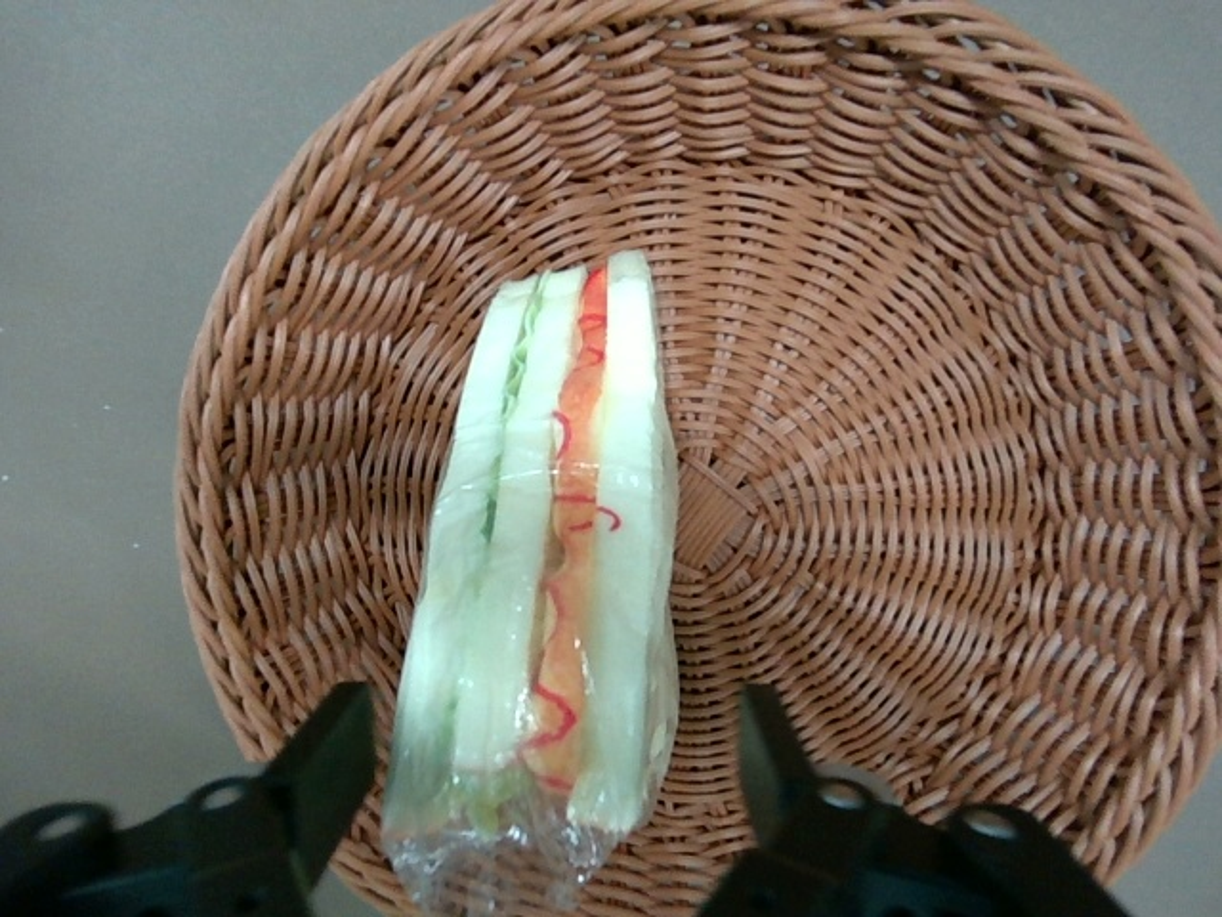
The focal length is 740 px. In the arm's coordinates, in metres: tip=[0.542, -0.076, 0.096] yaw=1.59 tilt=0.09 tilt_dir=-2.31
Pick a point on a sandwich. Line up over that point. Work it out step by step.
Sandwich: at (543, 642)
Spot straight below the gripper: (561, 705)
Offset right in the picture ≈ -0.001 m
Offset up in the picture ≈ 0.020 m
Picture right, in the arm's axes = (cos(yaw), sin(yaw)) = (cos(1.59), sin(1.59)) = (-0.019, 1.000)
Picture up, in the arm's axes = (-sin(yaw), cos(yaw)) = (-1.000, -0.019)
Move = offset right × picture right + offset up × picture up = -0.001 × (-0.019, 1.000) + 0.020 × (-1.000, -0.019) = (-0.020, -0.001) m
Goal = tip + move = (0.542, -0.076) + (-0.020, -0.001) = (0.522, -0.077) m
Length of the move = √((-0.020)² + (-0.001)²) = 0.02002 m
Lined up already (within 0.02 m)? 0.02002 ≥ 0.02, so no
